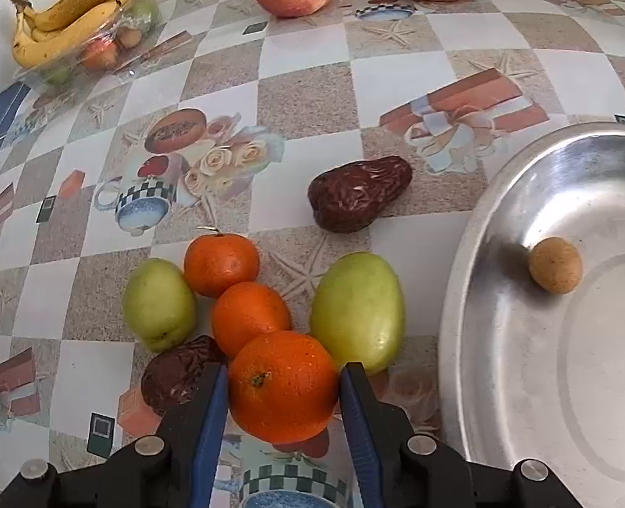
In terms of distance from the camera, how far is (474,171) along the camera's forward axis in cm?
19.3

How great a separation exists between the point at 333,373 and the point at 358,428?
3.2cm

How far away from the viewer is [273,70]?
26.1 cm

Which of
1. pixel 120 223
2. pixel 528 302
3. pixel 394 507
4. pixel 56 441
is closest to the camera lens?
pixel 394 507

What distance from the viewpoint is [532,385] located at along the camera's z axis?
143 mm

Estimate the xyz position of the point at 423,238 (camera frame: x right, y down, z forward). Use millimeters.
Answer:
(55, -8, 186)

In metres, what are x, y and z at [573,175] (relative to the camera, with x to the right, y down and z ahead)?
(0.135, -0.042, 0.162)

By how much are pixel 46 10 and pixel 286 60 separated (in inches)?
13.43

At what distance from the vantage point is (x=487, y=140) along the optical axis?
0.649 feet

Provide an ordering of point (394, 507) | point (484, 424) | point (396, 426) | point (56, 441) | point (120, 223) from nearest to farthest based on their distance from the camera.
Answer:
point (394, 507) < point (396, 426) < point (484, 424) < point (56, 441) < point (120, 223)

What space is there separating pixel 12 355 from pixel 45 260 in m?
0.080

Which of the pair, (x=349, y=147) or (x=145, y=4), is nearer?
(x=349, y=147)

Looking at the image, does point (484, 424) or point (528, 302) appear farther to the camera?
point (528, 302)

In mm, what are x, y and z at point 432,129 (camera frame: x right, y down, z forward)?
(70, -72, 209)

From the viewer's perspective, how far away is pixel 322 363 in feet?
0.395

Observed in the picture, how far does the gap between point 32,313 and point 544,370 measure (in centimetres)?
32.5

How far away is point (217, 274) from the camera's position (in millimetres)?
172

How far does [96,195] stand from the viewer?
25.9cm

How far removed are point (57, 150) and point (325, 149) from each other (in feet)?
0.882

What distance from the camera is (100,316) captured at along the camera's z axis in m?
0.213

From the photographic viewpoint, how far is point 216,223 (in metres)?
0.220

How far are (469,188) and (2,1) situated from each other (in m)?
0.656
